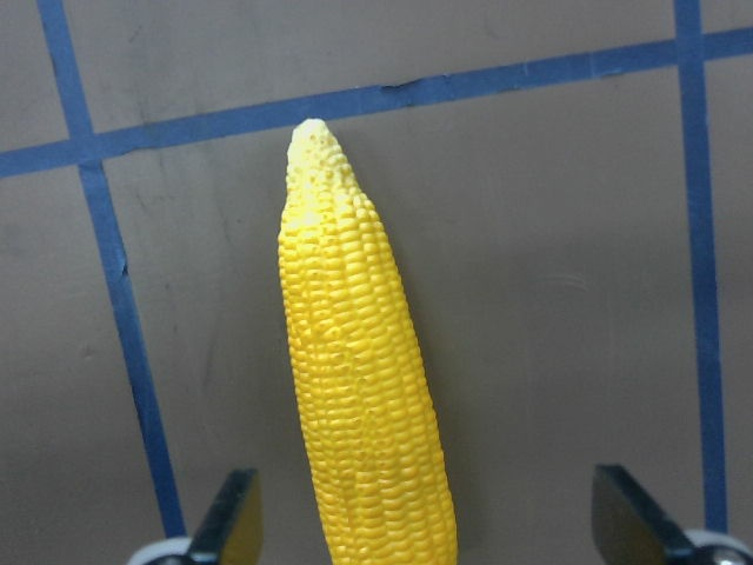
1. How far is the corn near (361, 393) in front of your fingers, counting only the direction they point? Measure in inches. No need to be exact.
1in or so.
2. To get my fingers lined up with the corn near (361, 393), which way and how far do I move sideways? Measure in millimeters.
From here, 19mm left.
